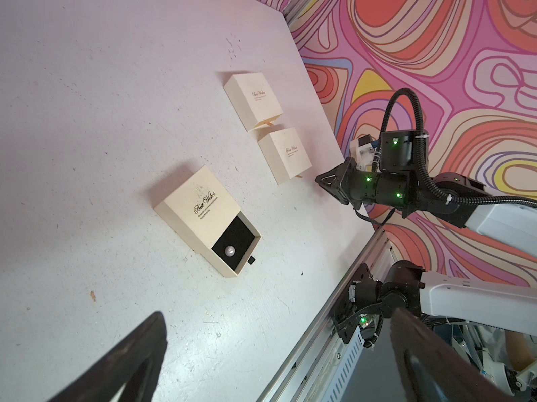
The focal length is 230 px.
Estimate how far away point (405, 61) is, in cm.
59.0
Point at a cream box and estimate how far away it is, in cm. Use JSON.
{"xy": [282, 147], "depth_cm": 43.8}
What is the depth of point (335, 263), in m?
0.506
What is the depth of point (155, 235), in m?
0.274
